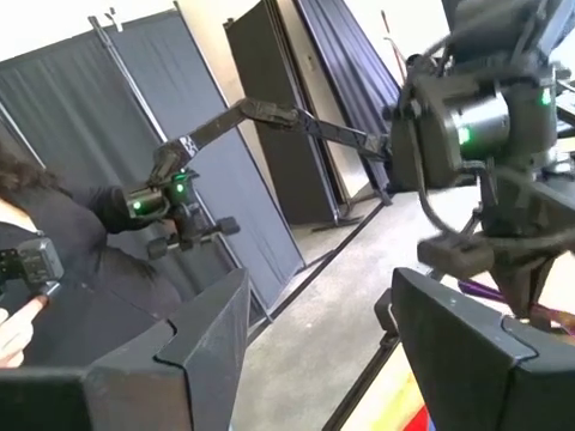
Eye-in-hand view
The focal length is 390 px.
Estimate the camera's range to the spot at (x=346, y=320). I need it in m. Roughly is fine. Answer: 2.02
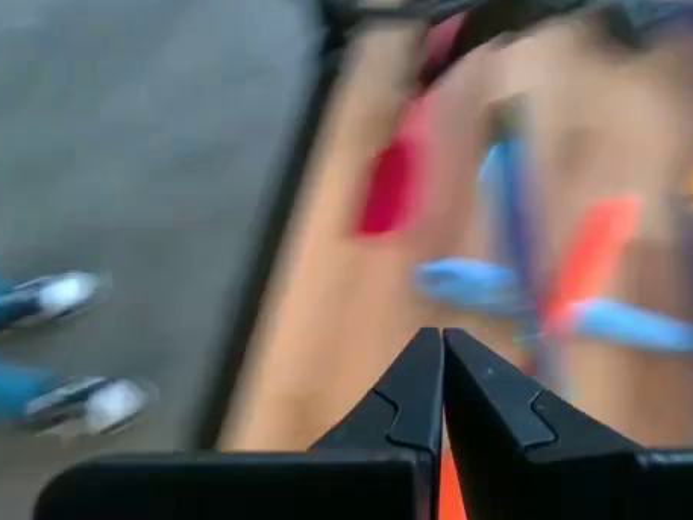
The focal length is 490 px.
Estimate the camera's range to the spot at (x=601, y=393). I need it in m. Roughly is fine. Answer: 0.23
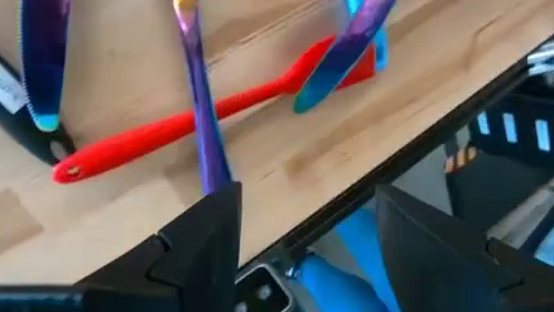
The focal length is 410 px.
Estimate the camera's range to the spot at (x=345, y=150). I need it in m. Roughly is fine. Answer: 0.31
